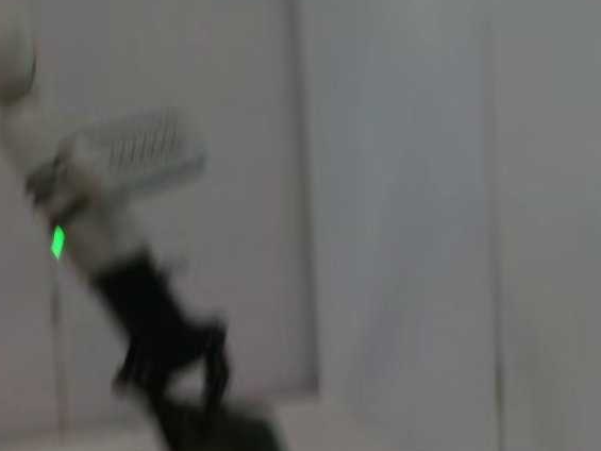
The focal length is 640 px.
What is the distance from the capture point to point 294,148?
3.134 ft

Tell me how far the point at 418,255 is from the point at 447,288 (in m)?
0.059

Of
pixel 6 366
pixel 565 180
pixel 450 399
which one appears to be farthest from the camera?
pixel 6 366

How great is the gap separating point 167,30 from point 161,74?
5.9 centimetres

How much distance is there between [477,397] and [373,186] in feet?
0.922

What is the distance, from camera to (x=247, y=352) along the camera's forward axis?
0.967 m

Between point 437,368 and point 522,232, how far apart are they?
195 mm

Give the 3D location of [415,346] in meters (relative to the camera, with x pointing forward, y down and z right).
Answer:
(0.699, 0.132, 0.125)

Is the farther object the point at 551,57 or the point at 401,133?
the point at 401,133

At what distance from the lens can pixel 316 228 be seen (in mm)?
936

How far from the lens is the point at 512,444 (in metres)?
0.560

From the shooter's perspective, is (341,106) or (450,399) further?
(341,106)

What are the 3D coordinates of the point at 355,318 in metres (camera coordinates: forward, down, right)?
(0.830, 0.121, 0.072)

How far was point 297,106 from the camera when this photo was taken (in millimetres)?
951

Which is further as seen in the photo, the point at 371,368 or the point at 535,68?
the point at 371,368

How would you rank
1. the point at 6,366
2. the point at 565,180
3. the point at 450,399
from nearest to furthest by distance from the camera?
1. the point at 565,180
2. the point at 450,399
3. the point at 6,366

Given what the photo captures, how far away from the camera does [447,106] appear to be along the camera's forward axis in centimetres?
63.1

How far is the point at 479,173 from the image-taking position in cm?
58.7

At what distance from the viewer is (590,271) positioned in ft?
1.544

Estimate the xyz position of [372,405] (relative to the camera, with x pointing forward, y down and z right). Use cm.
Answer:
(79.1, 22.2, 8.9)

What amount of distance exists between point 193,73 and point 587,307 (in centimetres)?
61.3

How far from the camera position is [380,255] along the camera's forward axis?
30.03 inches

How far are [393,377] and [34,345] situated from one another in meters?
0.459
